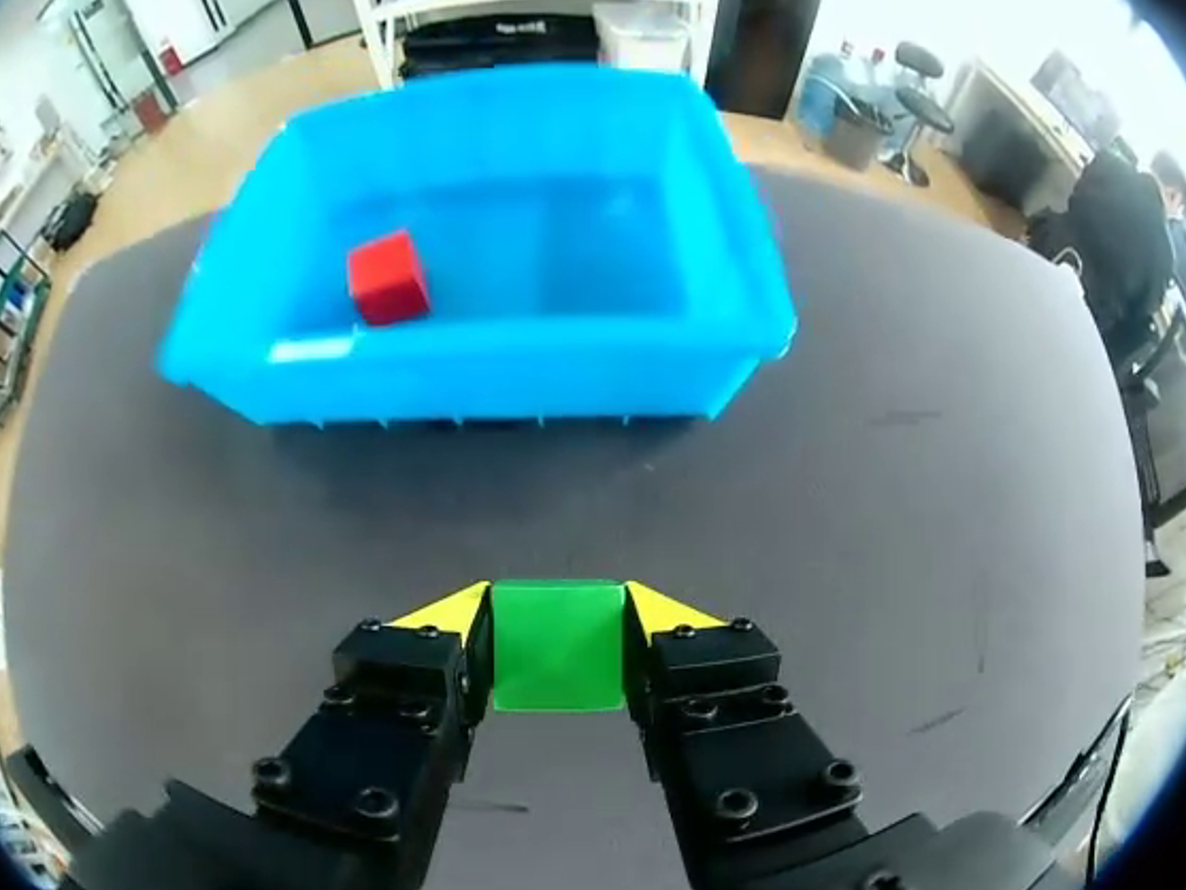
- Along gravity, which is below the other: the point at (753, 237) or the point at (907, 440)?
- The point at (907, 440).
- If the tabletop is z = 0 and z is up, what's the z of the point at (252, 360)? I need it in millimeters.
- 70 millimetres.
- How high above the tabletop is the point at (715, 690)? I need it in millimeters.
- 92 millimetres.
